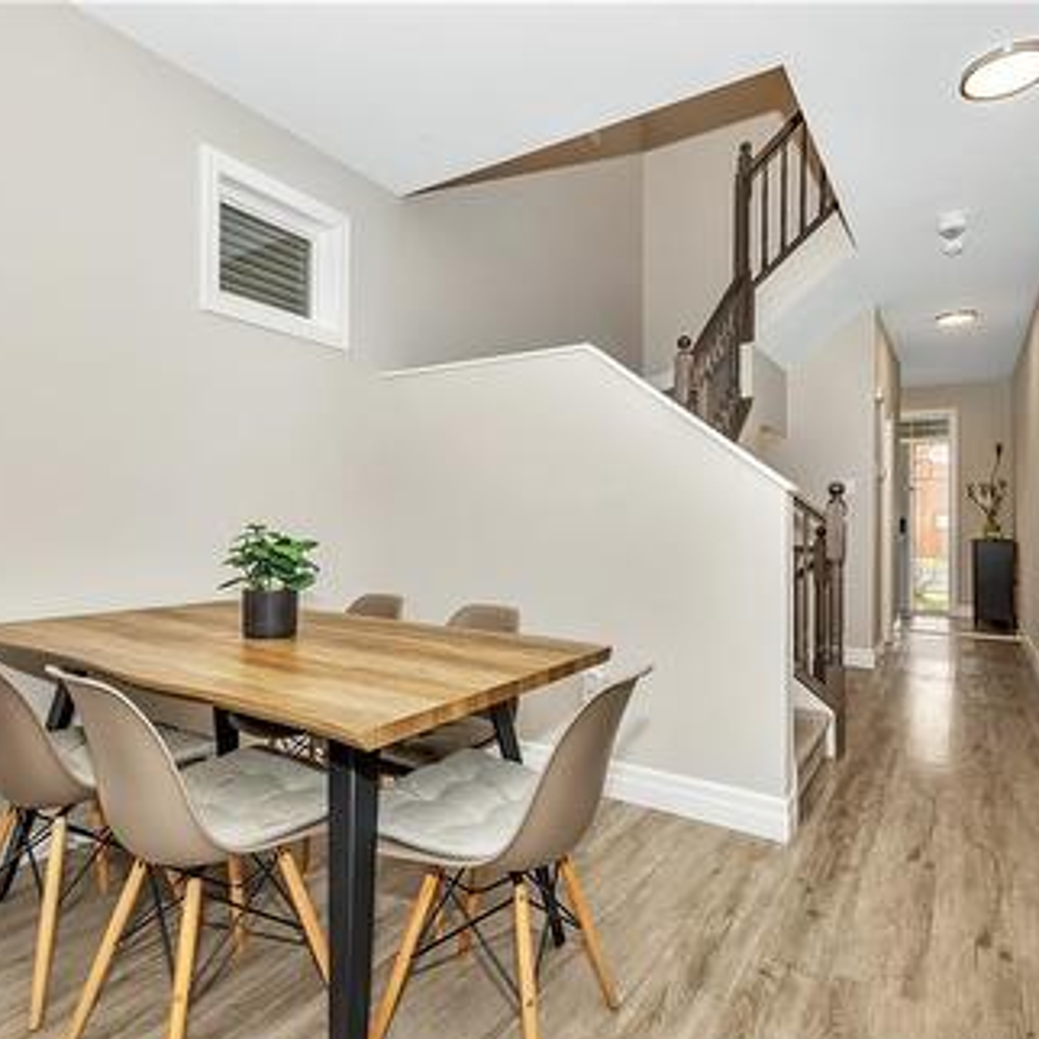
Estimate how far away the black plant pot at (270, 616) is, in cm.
208.4
